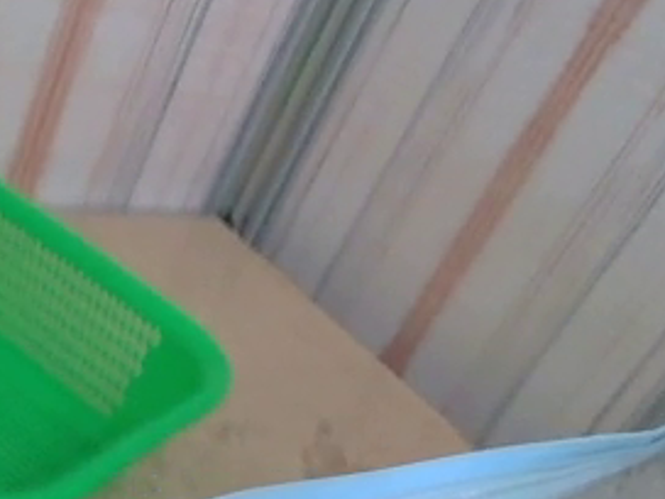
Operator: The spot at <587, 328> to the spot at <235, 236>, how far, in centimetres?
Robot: 35.9 cm
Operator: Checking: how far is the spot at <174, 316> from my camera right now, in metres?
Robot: 0.589 m
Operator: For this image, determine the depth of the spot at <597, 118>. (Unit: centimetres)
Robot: 88.7 cm
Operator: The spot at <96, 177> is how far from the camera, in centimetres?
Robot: 93.6 cm
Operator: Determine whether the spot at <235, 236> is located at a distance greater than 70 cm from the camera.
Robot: yes
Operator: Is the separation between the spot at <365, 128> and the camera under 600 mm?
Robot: no
